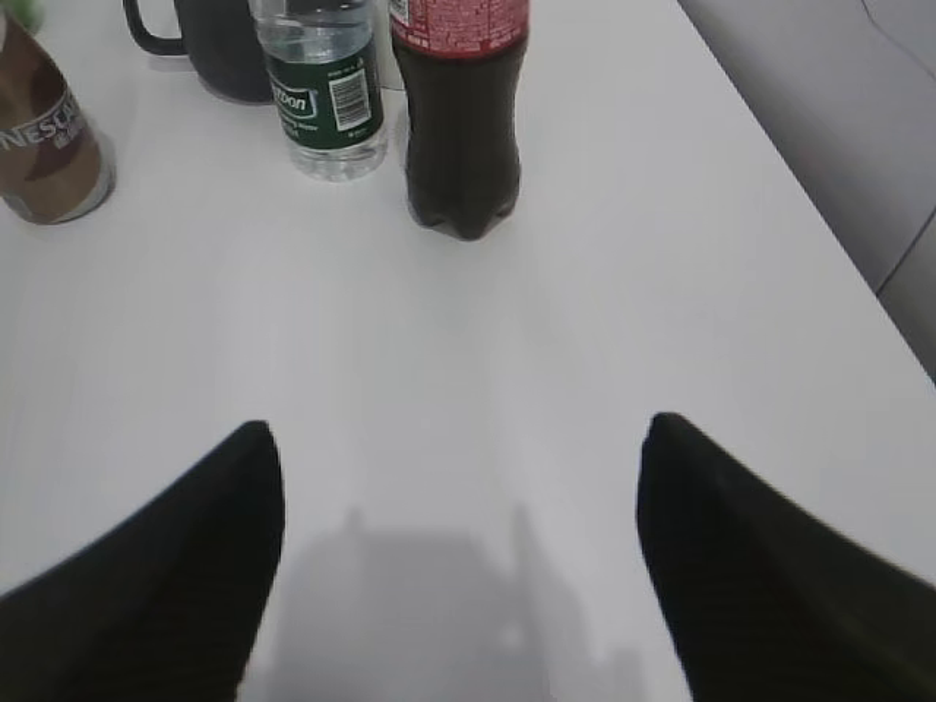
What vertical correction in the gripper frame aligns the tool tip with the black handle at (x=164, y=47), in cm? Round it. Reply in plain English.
The gripper's vertical error to the black handle at (x=164, y=47), expressed in its own frame, is 5 centimeters up.
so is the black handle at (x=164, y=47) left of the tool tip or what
Yes.
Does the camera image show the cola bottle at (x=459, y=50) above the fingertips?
Yes.
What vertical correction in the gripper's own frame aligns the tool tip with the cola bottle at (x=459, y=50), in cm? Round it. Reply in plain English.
The gripper's vertical error to the cola bottle at (x=459, y=50), expressed in its own frame, is 5 centimeters up.
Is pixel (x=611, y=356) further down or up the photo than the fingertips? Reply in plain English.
In the photo, pixel (x=611, y=356) appears further up.
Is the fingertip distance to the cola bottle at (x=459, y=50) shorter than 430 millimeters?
Yes.
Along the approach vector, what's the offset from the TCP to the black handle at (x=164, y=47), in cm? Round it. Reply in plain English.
Along the tool axis, the black handle at (x=164, y=47) sits beyond the tool tip by 36 centimeters.
